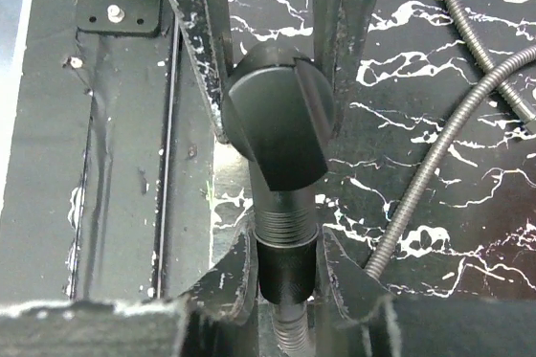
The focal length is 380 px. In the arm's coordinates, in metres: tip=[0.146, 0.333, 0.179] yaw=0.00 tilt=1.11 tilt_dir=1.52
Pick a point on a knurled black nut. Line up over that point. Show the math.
Knurled black nut: pixel (286, 274)
Going straight down, the gripper lands at: (293, 229)
Error right in the picture ~ -0.005 m
Error up in the picture ~ -0.017 m
Picture right, in the arm's axes = (cos(yaw), sin(yaw)) = (cos(0.00), sin(0.00)) = (1.000, 0.000)
Picture up, in the arm's axes = (-sin(yaw), cos(yaw)) = (0.000, 1.000)
Move = error right * picture right + error up * picture up = -0.005 * (1.000, 0.000) + (-0.017) * (0.000, 1.000) = (-0.005, -0.017) m
Target = tip + move = (0.146, 0.333) + (-0.005, -0.017) = (0.141, 0.316) m
Length of the move = sqrt((-0.005)**2 + (-0.017)**2) = 0.018 m
Already lined up (within 0.02 m)? 0.018 < 0.02, so yes
